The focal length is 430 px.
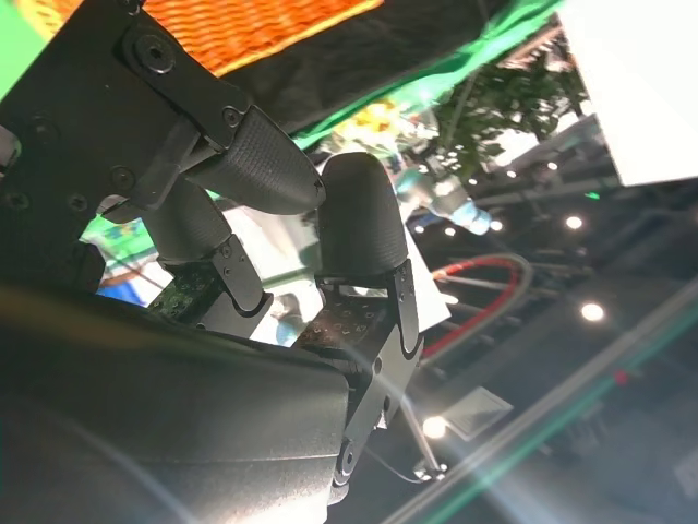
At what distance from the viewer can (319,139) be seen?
1.044m

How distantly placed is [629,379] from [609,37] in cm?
215.1

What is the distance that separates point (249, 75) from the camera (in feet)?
2.618

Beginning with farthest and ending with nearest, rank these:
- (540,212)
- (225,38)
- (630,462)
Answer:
(540,212)
(630,462)
(225,38)

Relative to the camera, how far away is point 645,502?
2.229 metres

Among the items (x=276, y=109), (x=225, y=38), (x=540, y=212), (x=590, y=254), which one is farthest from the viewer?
(x=540, y=212)

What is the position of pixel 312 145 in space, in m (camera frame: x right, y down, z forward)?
(-0.110, -0.295, 1.084)

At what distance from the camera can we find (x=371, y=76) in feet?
2.853

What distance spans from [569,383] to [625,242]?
1865mm

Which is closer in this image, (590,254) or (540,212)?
(590,254)

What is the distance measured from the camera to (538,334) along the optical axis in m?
3.811

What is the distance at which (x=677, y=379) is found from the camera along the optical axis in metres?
2.657

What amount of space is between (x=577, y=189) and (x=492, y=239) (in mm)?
1226

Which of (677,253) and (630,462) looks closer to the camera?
(630,462)

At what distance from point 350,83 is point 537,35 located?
251.0 centimetres

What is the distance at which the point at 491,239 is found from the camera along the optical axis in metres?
5.668

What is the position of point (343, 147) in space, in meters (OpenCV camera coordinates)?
(-0.031, -0.279, 1.046)

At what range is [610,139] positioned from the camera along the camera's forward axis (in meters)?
2.434

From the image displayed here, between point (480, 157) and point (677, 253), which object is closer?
point (677, 253)

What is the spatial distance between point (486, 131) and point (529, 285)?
66.19 inches

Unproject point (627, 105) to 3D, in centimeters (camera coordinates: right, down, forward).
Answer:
(145.6, -83.3, 223.9)

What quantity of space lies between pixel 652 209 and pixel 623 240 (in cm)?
53.4

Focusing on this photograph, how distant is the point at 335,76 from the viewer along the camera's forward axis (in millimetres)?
856
